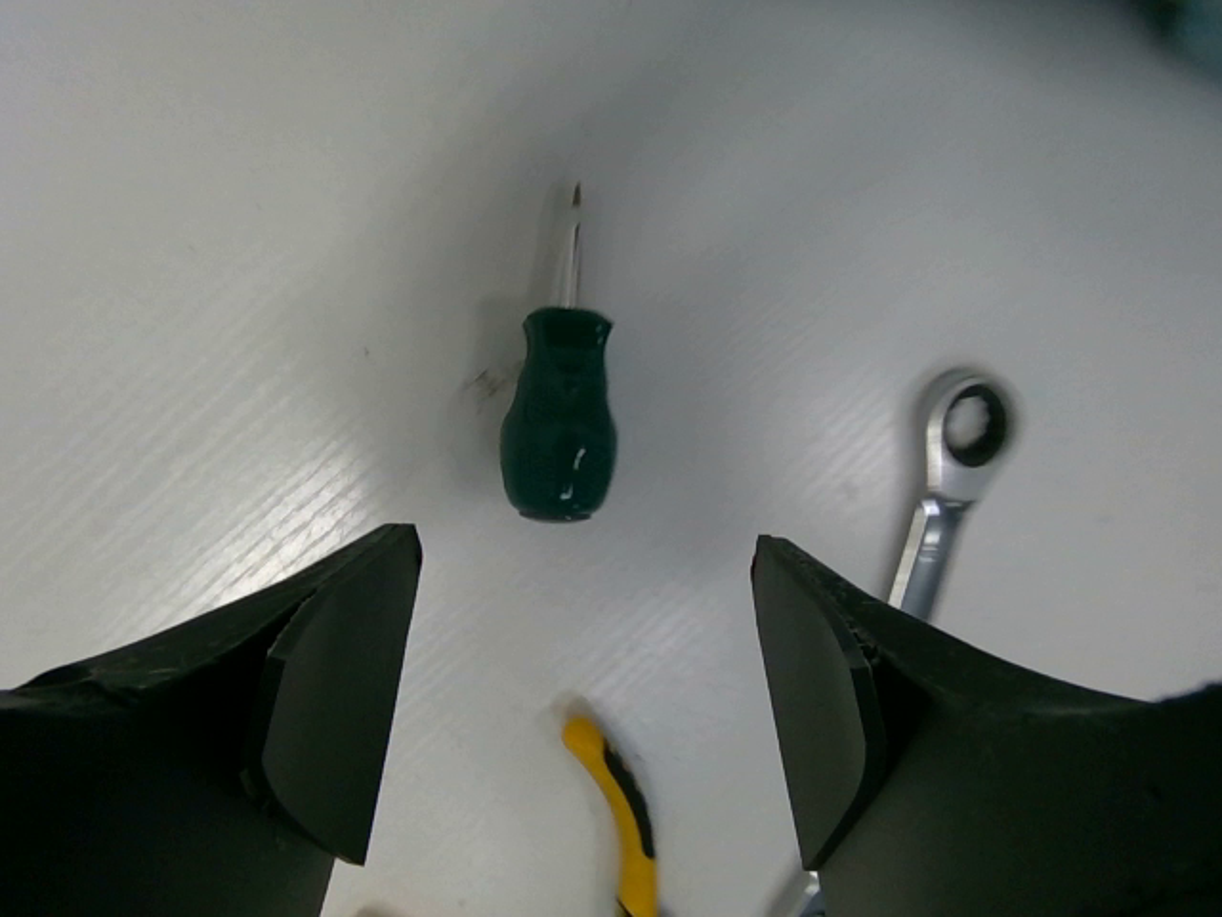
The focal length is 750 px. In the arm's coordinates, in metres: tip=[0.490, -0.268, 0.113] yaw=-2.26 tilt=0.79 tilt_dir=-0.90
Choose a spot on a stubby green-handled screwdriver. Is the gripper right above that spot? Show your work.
Stubby green-handled screwdriver: at (558, 430)
Where the gripper would land: (546, 499)
Error right in the image ~ 0.004 m
Error up in the image ~ 0.019 m
Image right, in the arm's axes = (cos(yaw), sin(yaw)) = (cos(-2.26), sin(-2.26)) = (-0.636, -0.772)
Image up, in the arm's axes = (-sin(yaw), cos(yaw)) = (0.772, -0.636)
Move = error right * image right + error up * image up = 0.004 * (-0.636, -0.772) + 0.019 * (0.772, -0.636) = (0.012, -0.015) m
Target = tip + move = (0.490, -0.268) + (0.012, -0.015) = (0.502, -0.283) m
Length of the move = sqrt(0.012**2 + (-0.015)**2) = 0.019 m
Lined up (within 0.02 m)? 0.019 < 0.02, so yes
